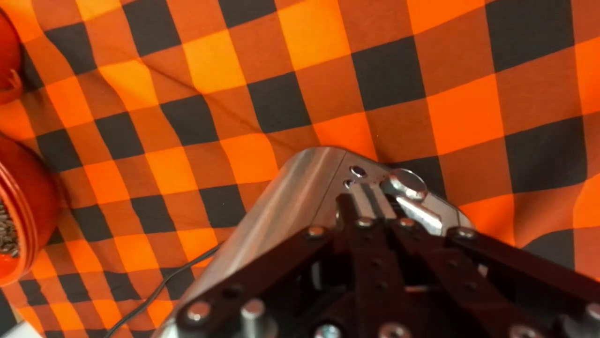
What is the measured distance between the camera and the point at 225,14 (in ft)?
0.84

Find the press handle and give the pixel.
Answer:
[424, 217]

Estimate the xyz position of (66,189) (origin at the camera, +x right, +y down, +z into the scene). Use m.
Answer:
(-0.250, 0.021, 0.369)

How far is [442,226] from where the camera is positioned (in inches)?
7.59

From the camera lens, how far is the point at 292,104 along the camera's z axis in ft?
0.87

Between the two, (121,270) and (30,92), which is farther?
(121,270)

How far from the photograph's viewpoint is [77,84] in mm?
318

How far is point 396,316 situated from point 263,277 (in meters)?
0.04

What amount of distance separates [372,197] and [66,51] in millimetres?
310

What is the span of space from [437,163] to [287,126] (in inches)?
4.58

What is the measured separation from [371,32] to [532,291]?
0.18 m

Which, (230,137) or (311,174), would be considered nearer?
(311,174)

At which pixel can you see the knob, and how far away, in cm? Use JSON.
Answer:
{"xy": [407, 183], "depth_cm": 20.4}

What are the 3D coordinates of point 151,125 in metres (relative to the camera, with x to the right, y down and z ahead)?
(-0.135, -0.040, 0.311)

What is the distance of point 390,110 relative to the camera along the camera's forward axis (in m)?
0.25

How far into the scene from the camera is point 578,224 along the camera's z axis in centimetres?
23.7

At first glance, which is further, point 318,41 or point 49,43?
point 49,43

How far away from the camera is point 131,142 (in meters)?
0.32

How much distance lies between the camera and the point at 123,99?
30.9 cm
